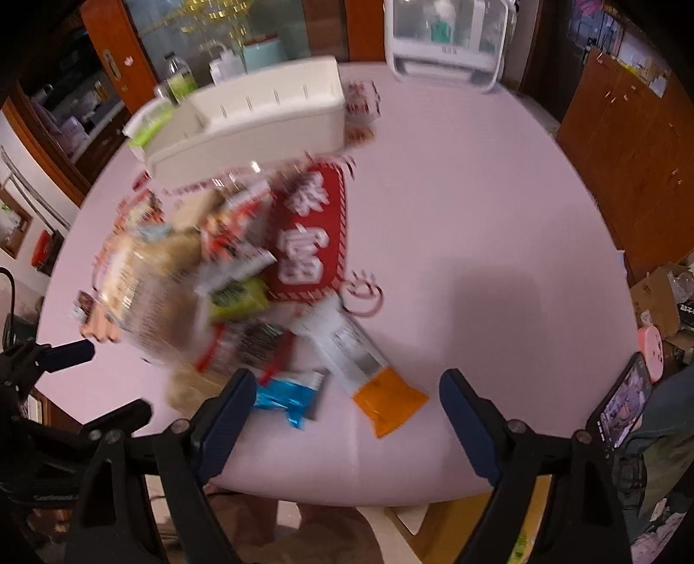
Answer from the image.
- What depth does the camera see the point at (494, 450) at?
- Approx. 6.5 cm
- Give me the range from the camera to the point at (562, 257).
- Approx. 25.1 cm
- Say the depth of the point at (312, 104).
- Approx. 40.1 cm
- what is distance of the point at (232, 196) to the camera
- Approx. 27.8 cm
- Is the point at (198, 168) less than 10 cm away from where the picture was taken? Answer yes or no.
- No
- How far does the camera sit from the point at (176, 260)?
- Approx. 22.2 cm
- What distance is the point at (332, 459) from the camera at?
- Approx. 19.6 cm
